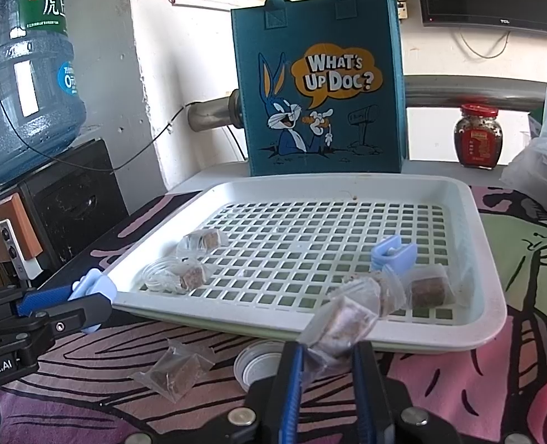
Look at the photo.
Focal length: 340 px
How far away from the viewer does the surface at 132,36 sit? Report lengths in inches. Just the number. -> 20.5
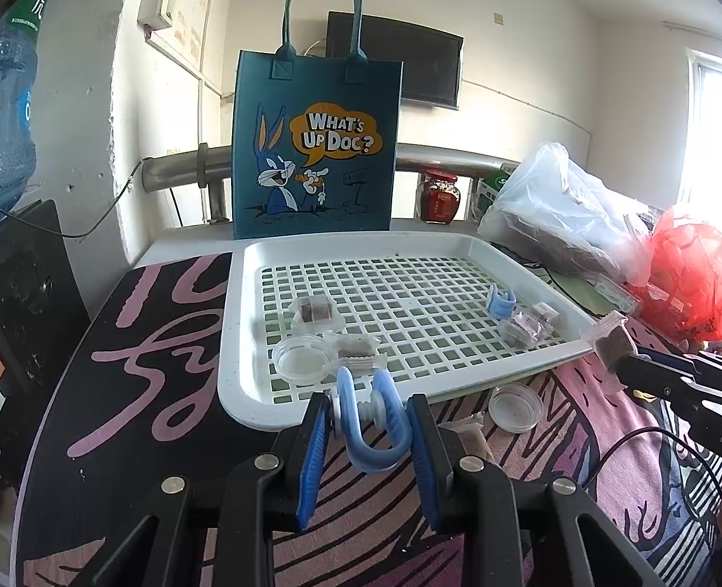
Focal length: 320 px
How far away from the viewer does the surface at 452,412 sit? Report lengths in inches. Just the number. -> 7.6
